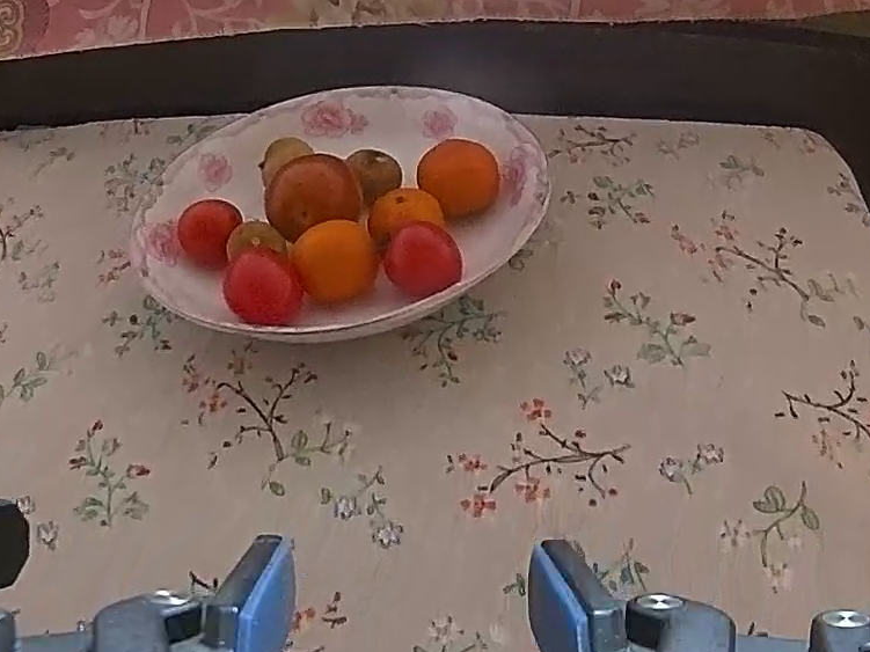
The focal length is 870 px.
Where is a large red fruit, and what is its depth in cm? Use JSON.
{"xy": [262, 288], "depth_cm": 32.6}
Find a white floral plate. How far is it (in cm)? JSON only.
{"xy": [403, 121], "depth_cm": 41.9}
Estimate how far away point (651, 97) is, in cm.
43.0
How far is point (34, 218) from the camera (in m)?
0.441
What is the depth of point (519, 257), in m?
0.366
